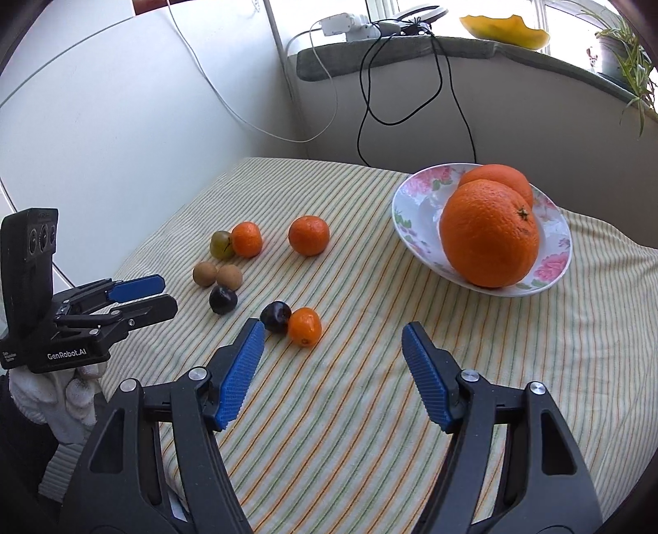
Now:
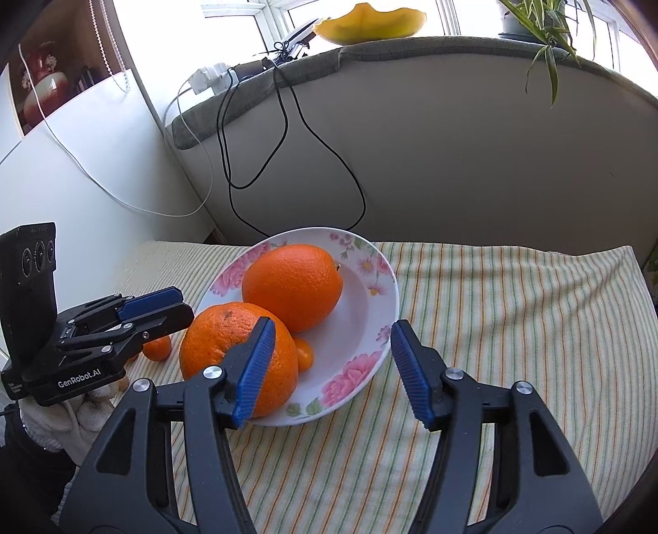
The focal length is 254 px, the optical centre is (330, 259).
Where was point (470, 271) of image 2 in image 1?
[587, 229]
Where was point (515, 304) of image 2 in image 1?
[613, 257]
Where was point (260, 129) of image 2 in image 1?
[403, 81]
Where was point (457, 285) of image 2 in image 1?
[581, 235]
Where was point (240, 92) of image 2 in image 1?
[391, 45]
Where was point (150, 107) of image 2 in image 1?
[274, 33]
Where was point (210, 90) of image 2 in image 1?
[343, 36]
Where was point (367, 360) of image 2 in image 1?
[559, 257]
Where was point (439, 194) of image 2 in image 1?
[539, 183]
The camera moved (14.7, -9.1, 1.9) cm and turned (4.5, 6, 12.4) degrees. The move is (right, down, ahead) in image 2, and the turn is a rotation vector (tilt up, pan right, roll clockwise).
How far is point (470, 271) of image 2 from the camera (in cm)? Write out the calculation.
Same point in image 1: (587, 229)
Lens distortion: too large to triangulate
Depth by eye ≈ 19.1 cm
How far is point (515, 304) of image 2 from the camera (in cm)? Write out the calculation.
Same point in image 1: (613, 257)
Lens distortion: too large to triangulate
Depth by eye ≈ 15.6 cm
